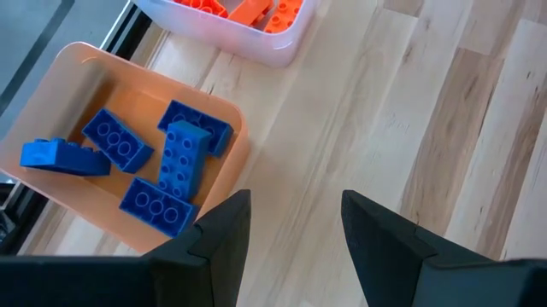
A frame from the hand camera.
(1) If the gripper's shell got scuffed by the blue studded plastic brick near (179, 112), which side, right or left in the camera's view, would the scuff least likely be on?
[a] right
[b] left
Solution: [a]
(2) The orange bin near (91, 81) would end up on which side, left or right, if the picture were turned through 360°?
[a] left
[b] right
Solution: [a]
